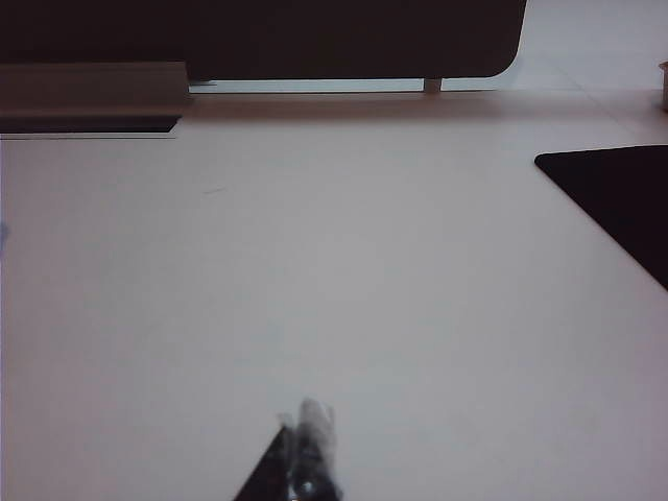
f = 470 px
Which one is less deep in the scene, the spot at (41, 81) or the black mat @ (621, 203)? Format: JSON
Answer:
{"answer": "black mat @ (621, 203)"}
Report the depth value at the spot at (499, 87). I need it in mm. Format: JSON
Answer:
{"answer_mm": 670}
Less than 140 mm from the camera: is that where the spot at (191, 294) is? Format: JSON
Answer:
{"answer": false}
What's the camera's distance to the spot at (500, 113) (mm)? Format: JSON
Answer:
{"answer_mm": 587}
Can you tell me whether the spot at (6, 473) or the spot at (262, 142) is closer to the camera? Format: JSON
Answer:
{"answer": "spot at (6, 473)"}
